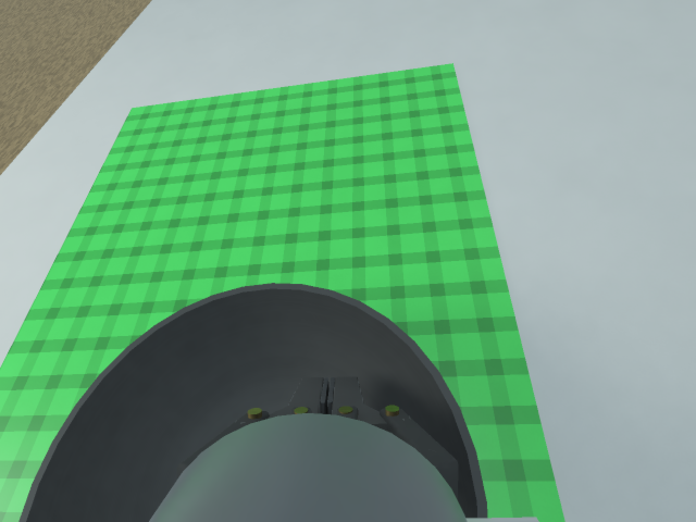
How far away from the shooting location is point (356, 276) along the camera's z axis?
0.218 meters

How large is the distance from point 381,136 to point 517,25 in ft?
0.570

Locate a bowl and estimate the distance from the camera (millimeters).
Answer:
[225,380], 185 millimeters

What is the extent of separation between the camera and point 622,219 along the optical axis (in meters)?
0.213

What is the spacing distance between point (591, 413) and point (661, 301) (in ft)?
0.228

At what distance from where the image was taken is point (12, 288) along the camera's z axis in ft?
0.837

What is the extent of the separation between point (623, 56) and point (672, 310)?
0.213 metres

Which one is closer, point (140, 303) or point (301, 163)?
point (140, 303)

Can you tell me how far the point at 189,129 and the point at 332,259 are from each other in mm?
189

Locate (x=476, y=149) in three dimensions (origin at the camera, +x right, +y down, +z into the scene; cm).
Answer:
(8.8, -7.6, 25.8)

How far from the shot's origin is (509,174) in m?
0.242

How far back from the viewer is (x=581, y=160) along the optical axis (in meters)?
0.239

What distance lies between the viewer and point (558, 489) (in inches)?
5.98

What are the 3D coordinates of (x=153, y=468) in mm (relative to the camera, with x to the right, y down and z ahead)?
(-86, 92, 168)

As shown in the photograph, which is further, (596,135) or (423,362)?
(596,135)

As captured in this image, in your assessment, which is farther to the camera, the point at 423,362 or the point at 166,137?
the point at 166,137

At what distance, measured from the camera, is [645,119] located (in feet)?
0.819

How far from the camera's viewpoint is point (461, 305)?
0.199 m
